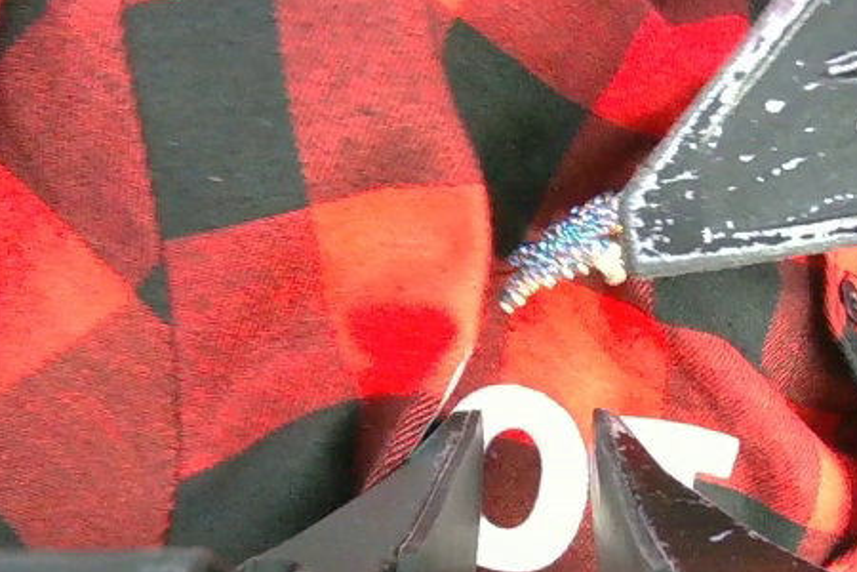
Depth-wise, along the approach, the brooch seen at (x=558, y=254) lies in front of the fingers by 0.8 inches.
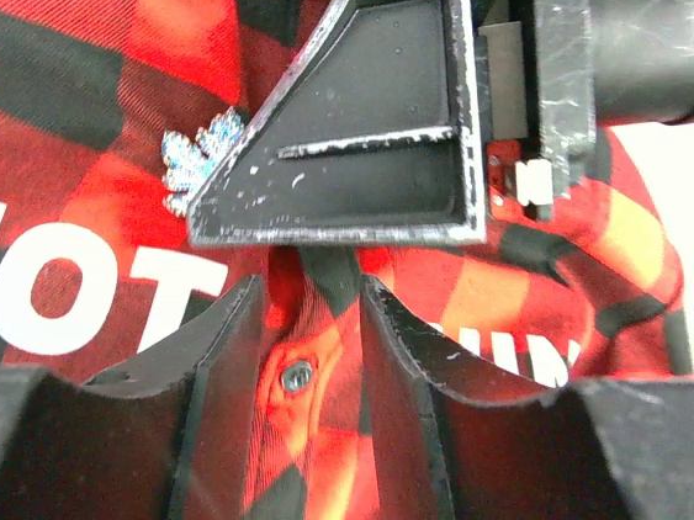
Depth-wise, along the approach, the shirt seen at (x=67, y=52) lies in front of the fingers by 1.9 inches.
